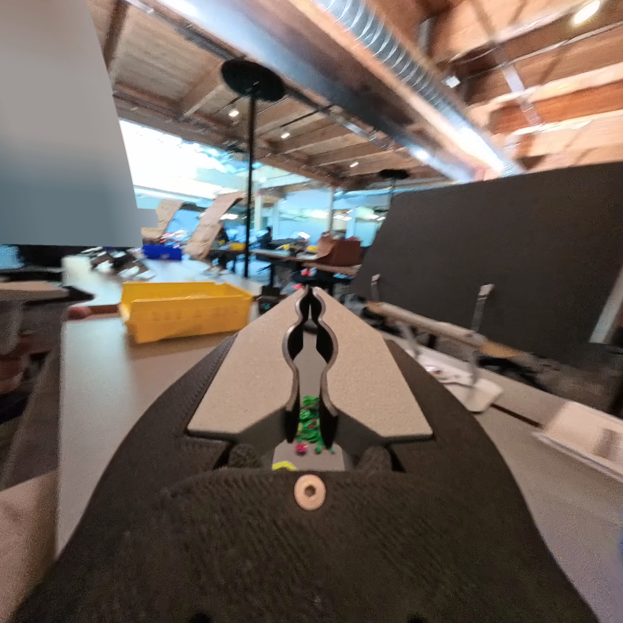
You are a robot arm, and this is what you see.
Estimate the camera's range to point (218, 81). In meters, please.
4.103 meters

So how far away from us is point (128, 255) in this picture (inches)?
47.8 inches

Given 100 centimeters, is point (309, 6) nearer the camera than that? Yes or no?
no

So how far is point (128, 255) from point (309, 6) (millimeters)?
2426 millimeters

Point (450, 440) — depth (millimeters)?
63 millimeters

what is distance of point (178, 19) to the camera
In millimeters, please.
2888 millimeters

